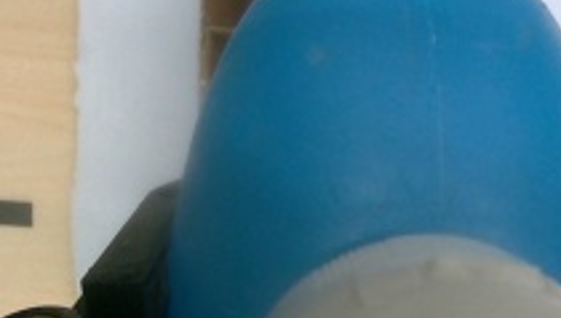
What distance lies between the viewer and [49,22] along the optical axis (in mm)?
484

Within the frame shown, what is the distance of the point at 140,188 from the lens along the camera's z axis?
1.567 ft

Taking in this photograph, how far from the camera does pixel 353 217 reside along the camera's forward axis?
0.068 m

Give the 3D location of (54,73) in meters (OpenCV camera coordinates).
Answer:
(-0.184, -0.070, 0.488)

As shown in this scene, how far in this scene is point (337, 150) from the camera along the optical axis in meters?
0.071

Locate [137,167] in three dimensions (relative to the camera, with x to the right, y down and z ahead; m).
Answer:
(-0.115, 0.007, 0.477)

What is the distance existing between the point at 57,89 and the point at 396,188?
467mm

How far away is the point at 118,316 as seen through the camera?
0.243 ft

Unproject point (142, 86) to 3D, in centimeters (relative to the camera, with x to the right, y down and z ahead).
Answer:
(-10.9, -5.7, 47.2)

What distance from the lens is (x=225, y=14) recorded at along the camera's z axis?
0.350 meters

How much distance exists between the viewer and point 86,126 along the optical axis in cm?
47.9

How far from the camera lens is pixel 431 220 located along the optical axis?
6.8cm

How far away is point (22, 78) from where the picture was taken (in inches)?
19.36

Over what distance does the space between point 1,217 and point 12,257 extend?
0.036 m

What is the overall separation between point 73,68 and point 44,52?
28mm
